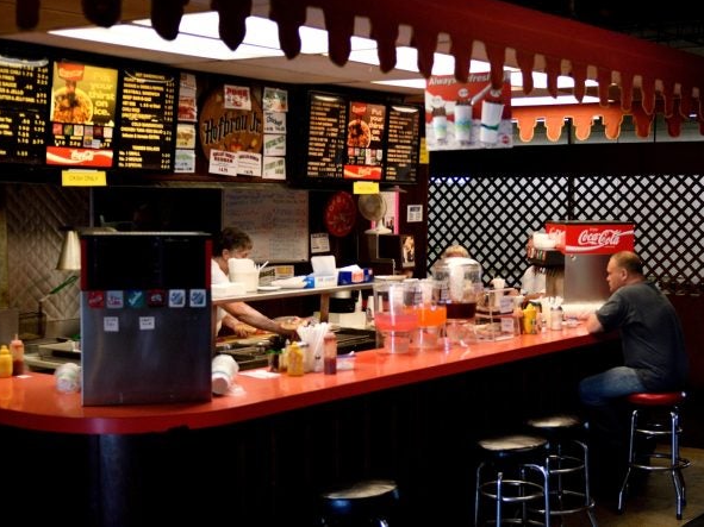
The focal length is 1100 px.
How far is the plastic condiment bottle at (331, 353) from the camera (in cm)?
499.2
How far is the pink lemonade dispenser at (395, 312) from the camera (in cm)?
564.1
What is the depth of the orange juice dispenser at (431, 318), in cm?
575.4
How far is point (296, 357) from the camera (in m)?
4.93
